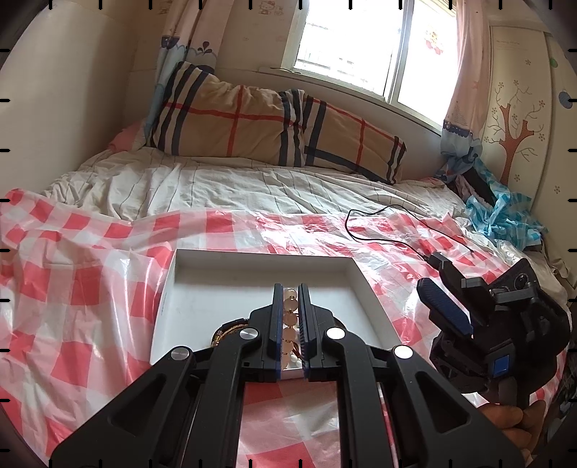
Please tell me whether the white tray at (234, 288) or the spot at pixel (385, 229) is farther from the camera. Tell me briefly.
The spot at pixel (385, 229) lies farther out.
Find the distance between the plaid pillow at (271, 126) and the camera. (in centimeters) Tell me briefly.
Looks like 79.1 centimeters.
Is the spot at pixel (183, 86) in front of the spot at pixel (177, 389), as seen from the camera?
no
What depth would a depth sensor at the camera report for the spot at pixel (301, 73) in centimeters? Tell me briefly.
It's about 89.9 centimeters away.
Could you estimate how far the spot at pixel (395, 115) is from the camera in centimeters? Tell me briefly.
Depth: 101.2 centimeters.
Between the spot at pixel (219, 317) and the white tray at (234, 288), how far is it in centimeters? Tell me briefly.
That's roughly 5.6 centimeters.
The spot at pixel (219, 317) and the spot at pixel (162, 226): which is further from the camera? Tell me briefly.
The spot at pixel (162, 226) is farther.
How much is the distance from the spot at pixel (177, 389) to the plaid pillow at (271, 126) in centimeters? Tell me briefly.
I get 87.8 centimeters.
